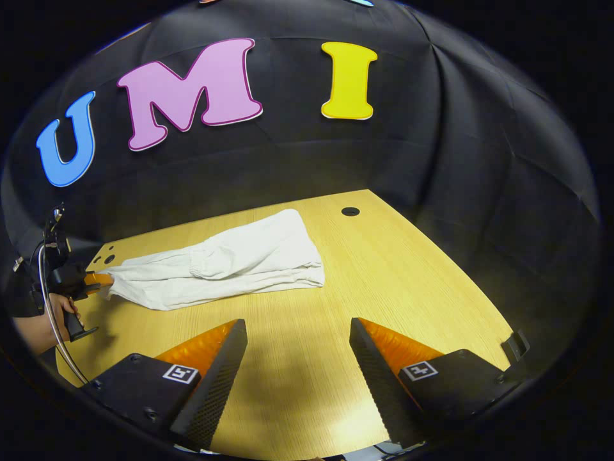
<question>Would you say the point at (414, 189) sits under 200 centimetres away from the camera?</question>
<answer>Yes.</answer>
<question>Distance of the point at (330, 171) from the lens? Roughly is fine. Answer in a sentence.</question>
<answer>The picture puts the point at (330, 171) at a depth of 65 centimetres.</answer>
<question>How far off is the point at (330, 171) from the point at (414, 189)? Roughly is fine. Reply in plain English.</question>
<answer>Straight-line distance, the point at (414, 189) to the point at (330, 171): 36 centimetres.</answer>
